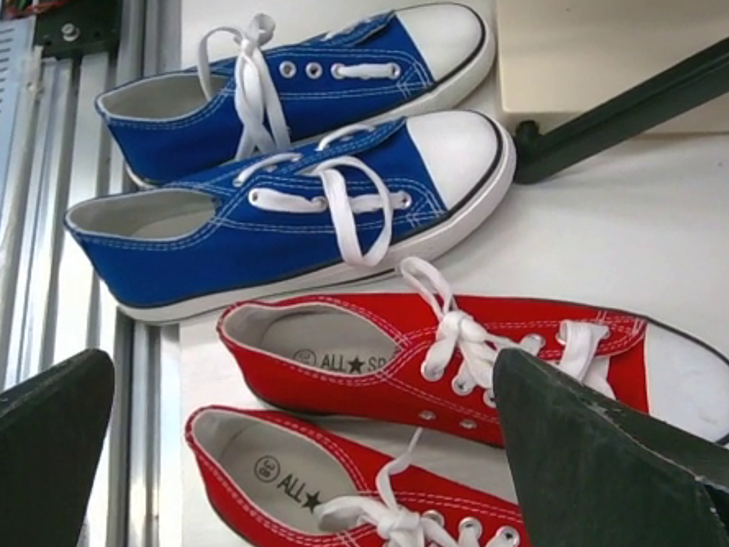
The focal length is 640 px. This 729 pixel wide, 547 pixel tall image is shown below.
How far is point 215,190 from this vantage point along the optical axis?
1.129 ft

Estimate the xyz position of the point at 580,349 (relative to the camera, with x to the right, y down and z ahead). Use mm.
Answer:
(98, 35, 301)

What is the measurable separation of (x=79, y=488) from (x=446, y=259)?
28.8 centimetres

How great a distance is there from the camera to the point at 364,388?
29.2 centimetres

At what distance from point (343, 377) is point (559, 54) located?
259mm

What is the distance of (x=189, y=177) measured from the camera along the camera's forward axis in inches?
14.00

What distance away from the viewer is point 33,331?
38.7 cm

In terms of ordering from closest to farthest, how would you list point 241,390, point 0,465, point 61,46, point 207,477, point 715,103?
point 0,465
point 207,477
point 241,390
point 715,103
point 61,46

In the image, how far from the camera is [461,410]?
29.0 centimetres

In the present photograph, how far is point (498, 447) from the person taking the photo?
0.336 metres

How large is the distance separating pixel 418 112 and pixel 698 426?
0.233 m

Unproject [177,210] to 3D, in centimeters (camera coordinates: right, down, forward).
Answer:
(-10.5, -3.5, 35.6)

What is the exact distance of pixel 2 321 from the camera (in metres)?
0.392

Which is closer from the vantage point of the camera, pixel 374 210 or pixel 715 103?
pixel 374 210

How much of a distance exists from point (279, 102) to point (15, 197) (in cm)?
20.9

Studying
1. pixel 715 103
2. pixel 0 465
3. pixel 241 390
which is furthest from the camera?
pixel 715 103

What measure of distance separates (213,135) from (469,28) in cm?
17.7

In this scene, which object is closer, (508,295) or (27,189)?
(508,295)

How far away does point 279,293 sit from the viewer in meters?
0.375

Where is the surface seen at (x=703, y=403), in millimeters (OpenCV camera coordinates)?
(151, 59, 297)

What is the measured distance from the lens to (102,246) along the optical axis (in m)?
0.334

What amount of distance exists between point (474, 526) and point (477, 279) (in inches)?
5.88

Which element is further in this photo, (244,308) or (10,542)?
(244,308)
